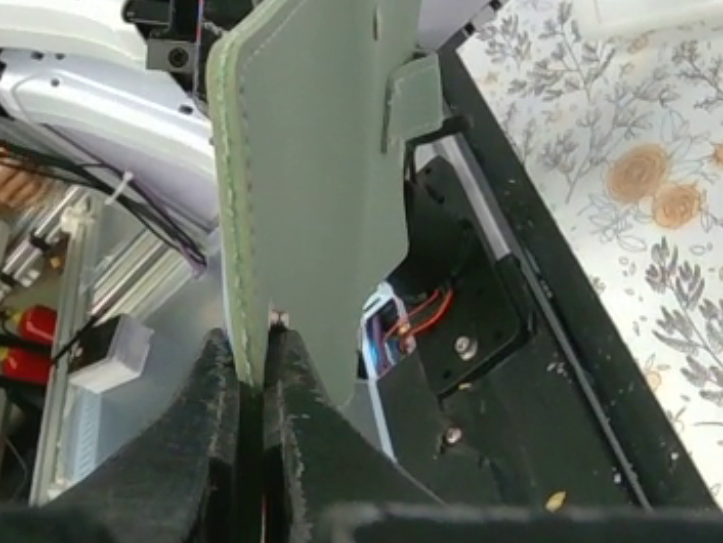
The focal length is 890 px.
Along the camera's viewing axis, the surface at (203, 439) is 0.094 metres out.
Along the camera's viewing axis, the surface at (693, 253) is 0.476 metres out.
Along the camera's viewing axis, the surface at (113, 263) is 1.081 metres out.
Along the camera's viewing axis, the surface at (244, 300) is 0.123 metres out.
Along the camera's viewing axis, the surface at (298, 302) is 0.145 metres out.
